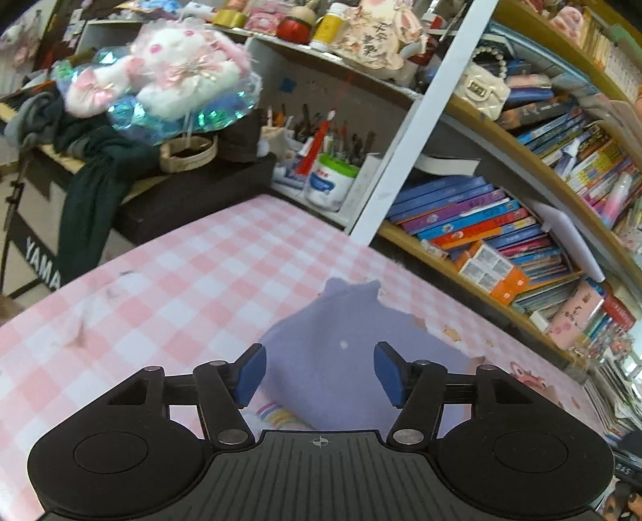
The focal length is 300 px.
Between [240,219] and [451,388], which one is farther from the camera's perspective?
[240,219]

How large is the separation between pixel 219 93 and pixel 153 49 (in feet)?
0.440

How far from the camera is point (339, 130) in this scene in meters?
0.671

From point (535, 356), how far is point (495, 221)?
1.024 ft

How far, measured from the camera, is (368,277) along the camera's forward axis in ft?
1.461

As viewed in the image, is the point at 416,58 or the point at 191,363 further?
the point at 416,58

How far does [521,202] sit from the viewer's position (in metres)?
0.530

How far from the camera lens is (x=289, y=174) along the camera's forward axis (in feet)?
2.096

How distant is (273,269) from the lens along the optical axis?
0.348 metres

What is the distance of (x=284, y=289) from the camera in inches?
12.82

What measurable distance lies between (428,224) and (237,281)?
0.436 m

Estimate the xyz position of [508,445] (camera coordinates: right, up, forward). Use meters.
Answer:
(0.041, -0.037, 0.048)

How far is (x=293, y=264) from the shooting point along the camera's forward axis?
377 mm

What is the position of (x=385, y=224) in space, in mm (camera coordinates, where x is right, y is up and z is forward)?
(128, 106, 587)

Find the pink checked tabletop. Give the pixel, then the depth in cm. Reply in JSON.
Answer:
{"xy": [192, 280], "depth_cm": 26.7}

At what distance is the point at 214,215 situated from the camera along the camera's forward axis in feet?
1.278

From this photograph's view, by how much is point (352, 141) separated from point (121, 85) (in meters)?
0.568
